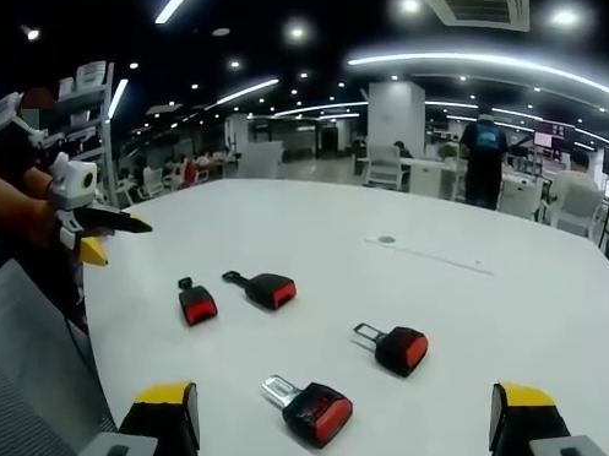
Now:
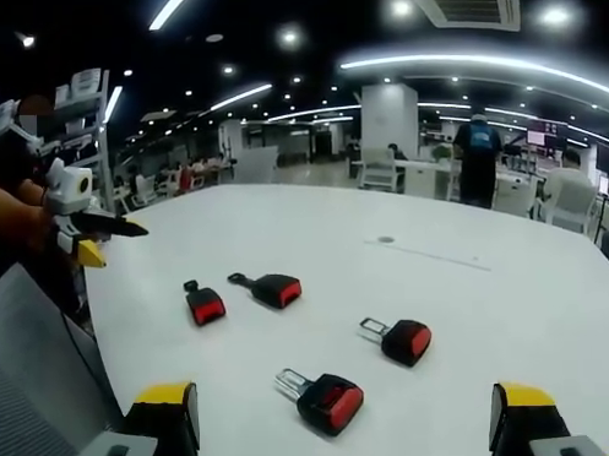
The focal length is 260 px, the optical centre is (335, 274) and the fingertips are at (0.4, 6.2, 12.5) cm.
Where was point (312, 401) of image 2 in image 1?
[298, 411]
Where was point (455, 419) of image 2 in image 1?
[448, 431]
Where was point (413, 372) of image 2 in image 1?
[408, 381]
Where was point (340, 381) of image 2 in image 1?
[328, 392]
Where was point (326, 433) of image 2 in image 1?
[312, 445]
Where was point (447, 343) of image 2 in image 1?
[445, 349]
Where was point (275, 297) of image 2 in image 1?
[268, 298]
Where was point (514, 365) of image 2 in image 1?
[512, 369]
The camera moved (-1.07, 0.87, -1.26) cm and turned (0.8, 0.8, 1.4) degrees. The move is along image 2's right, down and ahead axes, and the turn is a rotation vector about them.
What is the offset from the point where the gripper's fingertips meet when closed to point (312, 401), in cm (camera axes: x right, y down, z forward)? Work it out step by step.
In image 1: (298, 411)
Lens distortion: too large to triangulate
Depth by eye: about 21.1 cm
Right of the camera: about -2.1 cm
Down from the camera: about 11.4 cm
Offset = (right, down, depth) - fingertips = (-2.1, 11.4, 21.1) - (0.4, 6.2, 12.5) = (-2.5, 5.2, 8.6) cm
If I closed now, would that point be between the fingertips? no
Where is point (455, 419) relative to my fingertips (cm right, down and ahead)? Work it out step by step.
In image 1: (448, 431)
Lens distortion: too large to triangulate
Depth by eye: about 20.5 cm
Right of the camera: about 11.7 cm
Down from the camera: about 14.3 cm
Offset = (right, down, depth) - fingertips = (11.7, 14.3, 20.5) - (0.4, 6.2, 12.5) = (11.3, 8.1, 8.0) cm
If I closed now, would that point be between the fingertips? no
